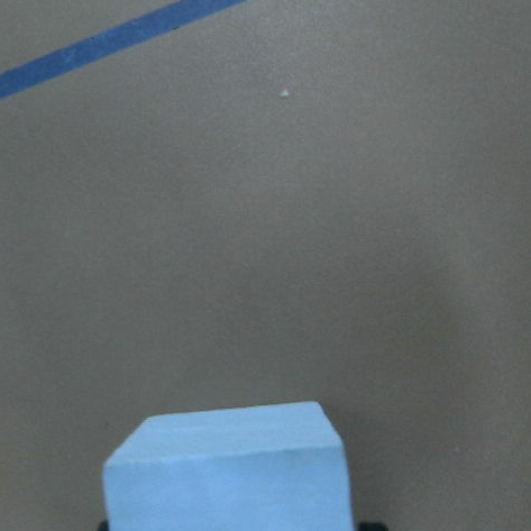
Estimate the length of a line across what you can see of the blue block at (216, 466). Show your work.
Real size ≈ 5.7 cm
Edge pixels: (104, 466), (346, 466)
Apparent size = 346 - 104 = 242 px
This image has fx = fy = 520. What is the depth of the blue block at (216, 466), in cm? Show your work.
Distance from the camera = focal length * real size / apparent size = 520 * 5.7 / 242 = 12.2 cm
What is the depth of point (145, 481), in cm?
12.2
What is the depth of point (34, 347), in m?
0.192
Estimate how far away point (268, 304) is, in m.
0.183
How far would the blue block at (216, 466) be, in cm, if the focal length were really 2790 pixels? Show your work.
Distance from the camera = focal length * real size / apparent size = 2790 * 5.7 / 242 = 65.7 cm
